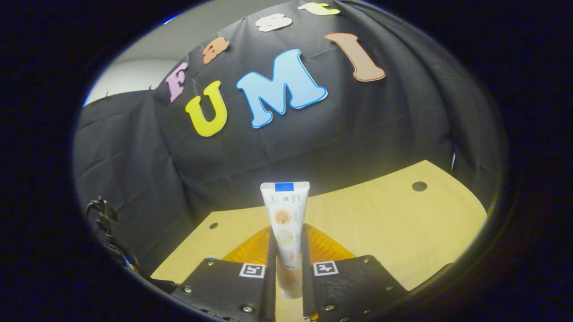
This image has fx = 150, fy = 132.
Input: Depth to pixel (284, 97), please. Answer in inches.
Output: around 20.4 in
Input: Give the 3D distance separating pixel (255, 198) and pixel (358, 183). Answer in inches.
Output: around 19.9 in
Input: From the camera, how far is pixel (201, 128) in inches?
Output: around 27.6 in
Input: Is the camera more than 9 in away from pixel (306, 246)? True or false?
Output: false
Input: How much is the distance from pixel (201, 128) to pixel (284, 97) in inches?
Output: around 20.5 in
